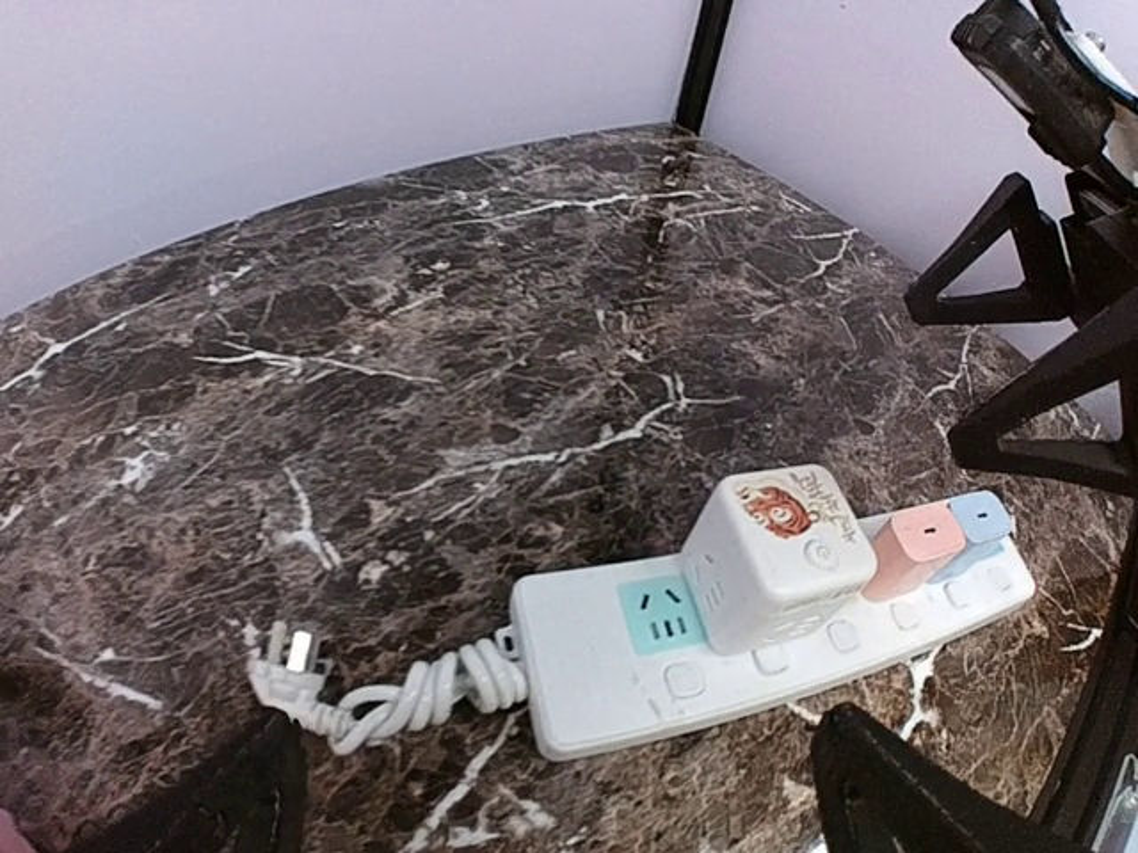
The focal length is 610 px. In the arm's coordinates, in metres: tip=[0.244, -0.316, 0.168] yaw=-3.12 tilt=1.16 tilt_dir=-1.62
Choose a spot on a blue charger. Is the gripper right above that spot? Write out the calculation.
Blue charger: at (982, 516)
Spot straight below the gripper: (508, 828)
Error right in the image ~ 0.226 m
Error up in the image ~ 0.114 m
Image right, in the arm's axes = (cos(yaw), sin(yaw)) = (cos(-3.12), sin(-3.12)) = (-1.000, -0.022)
Image up, in the arm's axes = (-sin(yaw), cos(yaw)) = (0.022, -1.000)
Move = error right * image right + error up * image up = 0.226 * (-1.000, -0.022) + 0.114 * (0.022, -1.000) = (-0.223, -0.119) m
Target = tip + move = (0.244, -0.316) + (-0.223, -0.119) = (0.021, -0.435) m
Length of the move = sqrt((-0.223)**2 + (-0.119)**2) = 0.253 m
Lined up (within 0.02 m)? 0.253 >= 0.02, so no
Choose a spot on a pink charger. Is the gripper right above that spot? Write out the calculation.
Pink charger: at (918, 541)
Spot straight below the gripper: (508, 828)
Error right in the image ~ 0.175 m
Error up in the image ~ 0.101 m
Image right, in the arm's axes = (cos(yaw), sin(yaw)) = (cos(-3.12), sin(-3.12)) = (-1.000, -0.022)
Image up, in the arm's axes = (-sin(yaw), cos(yaw)) = (0.022, -1.000)
Move = error right * image right + error up * image up = 0.175 * (-1.000, -0.022) + 0.101 * (0.022, -1.000) = (-0.173, -0.105) m
Target = tip + move = (0.244, -0.316) + (-0.173, -0.105) = (0.071, -0.421) m
Length of the move = sqrt((-0.173)**2 + (-0.105)**2) = 0.202 m
Lined up (within 0.02 m)? 0.202 >= 0.02, so no
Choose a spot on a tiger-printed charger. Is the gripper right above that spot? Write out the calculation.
Tiger-printed charger: at (776, 555)
Spot straight below the gripper: (508, 828)
Error right in the image ~ 0.087 m
Error up in the image ~ 0.082 m
Image right, in the arm's axes = (cos(yaw), sin(yaw)) = (cos(-3.12), sin(-3.12)) = (-1.000, -0.022)
Image up, in the arm's axes = (-sin(yaw), cos(yaw)) = (0.022, -1.000)
Move = error right * image right + error up * image up = 0.087 * (-1.000, -0.022) + 0.082 * (0.022, -1.000) = (-0.085, -0.084) m
Target = tip + move = (0.244, -0.316) + (-0.085, -0.084) = (0.159, -0.400) m
Length of the move = sqrt((-0.085)**2 + (-0.084)**2) = 0.120 m
Lined up (within 0.02 m)? 0.120 >= 0.02, so no
